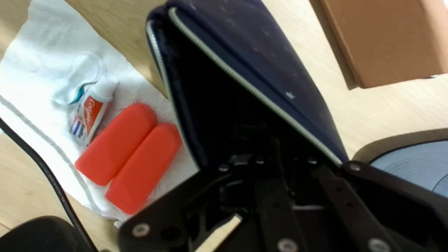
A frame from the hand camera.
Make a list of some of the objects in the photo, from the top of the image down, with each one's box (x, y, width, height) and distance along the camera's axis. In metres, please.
white cloth: [0, 0, 197, 221]; 0.263 m
brown cardboard box: [321, 0, 127, 88]; 0.176 m
small toothpaste tube: [70, 73, 49, 73]; 0.257 m
gray round object: [371, 141, 77, 56]; 0.227 m

